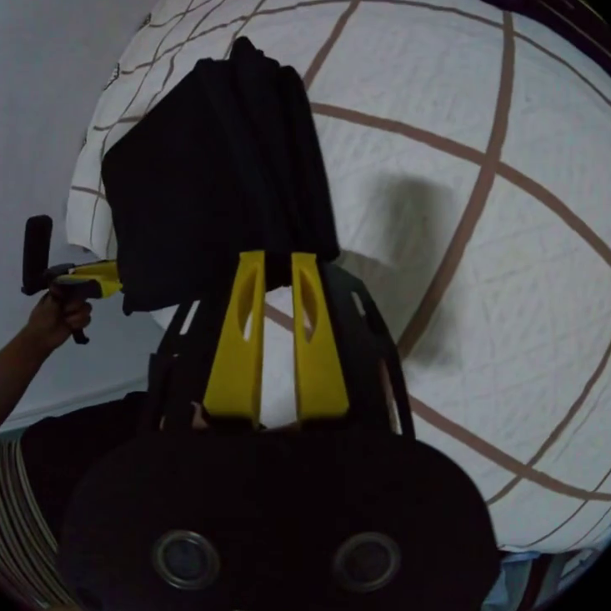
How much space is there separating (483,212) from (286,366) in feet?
0.80

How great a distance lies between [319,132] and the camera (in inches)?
7.83

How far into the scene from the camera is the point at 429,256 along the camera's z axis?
184 millimetres

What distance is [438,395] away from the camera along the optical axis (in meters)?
0.20

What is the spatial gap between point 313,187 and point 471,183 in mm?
146

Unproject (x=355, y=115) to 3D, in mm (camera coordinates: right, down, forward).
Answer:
(55, -187, 182)

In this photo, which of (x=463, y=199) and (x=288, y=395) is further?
(x=288, y=395)

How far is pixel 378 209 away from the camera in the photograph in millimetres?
194

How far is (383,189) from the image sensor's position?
0.619ft

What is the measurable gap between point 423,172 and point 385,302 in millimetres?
122

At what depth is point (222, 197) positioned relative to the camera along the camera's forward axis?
224 millimetres

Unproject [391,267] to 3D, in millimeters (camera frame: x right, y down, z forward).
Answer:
(77, -33, 199)

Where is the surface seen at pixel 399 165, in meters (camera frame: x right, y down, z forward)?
(0.088, -0.124, 0.178)

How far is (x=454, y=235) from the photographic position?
172 millimetres

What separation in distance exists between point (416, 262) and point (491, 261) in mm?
68

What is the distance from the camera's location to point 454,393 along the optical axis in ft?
0.62

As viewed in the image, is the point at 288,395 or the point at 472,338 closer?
the point at 472,338

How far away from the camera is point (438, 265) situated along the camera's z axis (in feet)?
0.60

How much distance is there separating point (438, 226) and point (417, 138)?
0.08m

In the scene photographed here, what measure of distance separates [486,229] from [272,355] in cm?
24.6

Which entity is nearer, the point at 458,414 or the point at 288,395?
the point at 458,414
